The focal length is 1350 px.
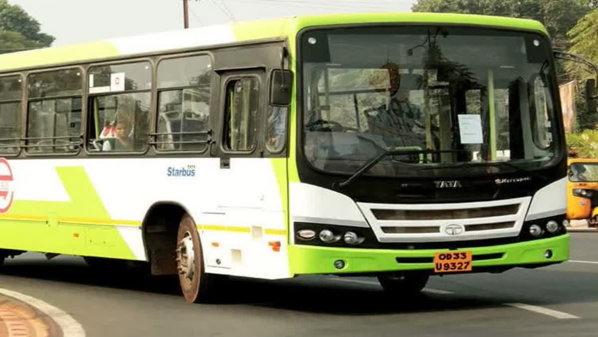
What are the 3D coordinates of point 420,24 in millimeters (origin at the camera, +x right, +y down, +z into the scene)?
(1171, -1389, 13008)

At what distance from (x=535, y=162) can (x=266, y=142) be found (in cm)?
265

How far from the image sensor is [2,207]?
18.4 m

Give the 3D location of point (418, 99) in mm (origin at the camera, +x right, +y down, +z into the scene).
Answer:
(1138, -656, 12859)

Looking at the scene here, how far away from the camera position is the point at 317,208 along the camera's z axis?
12.5 metres

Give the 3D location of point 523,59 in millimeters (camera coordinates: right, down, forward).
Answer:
(2235, -1084, 13453)

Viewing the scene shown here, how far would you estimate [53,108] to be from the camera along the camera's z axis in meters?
17.4

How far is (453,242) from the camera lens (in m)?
12.8

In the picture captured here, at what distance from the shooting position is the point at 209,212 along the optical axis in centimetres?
1404

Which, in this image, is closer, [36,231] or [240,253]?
[240,253]

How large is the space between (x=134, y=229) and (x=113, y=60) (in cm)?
217

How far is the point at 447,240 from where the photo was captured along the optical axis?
12.7 meters

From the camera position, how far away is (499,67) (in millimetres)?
13320

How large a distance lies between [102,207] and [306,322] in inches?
179

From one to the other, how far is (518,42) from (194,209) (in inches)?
150

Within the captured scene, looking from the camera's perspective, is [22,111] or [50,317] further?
[22,111]

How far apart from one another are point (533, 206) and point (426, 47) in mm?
1875

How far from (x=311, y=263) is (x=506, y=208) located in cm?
204

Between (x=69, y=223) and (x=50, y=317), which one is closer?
(x=50, y=317)

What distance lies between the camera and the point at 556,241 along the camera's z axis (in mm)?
13336

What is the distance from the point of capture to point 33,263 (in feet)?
74.0
